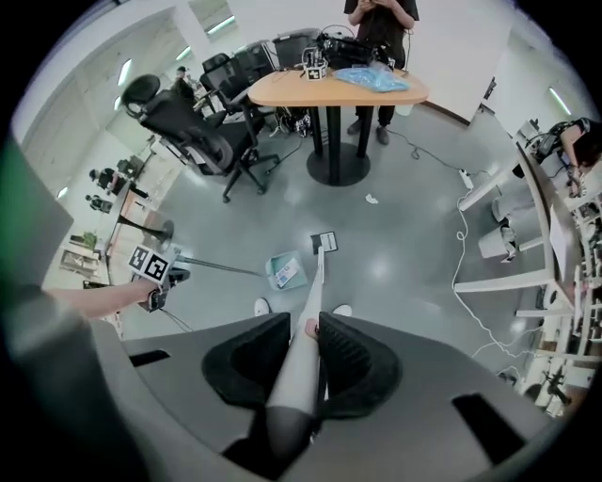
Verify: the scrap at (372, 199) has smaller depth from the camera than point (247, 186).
Yes.
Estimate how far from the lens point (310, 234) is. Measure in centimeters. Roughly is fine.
107cm.
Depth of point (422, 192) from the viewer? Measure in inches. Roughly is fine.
40in.
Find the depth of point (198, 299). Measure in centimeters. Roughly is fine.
108cm.
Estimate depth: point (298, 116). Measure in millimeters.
1290mm.
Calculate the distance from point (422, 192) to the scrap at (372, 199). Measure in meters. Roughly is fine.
0.51m.
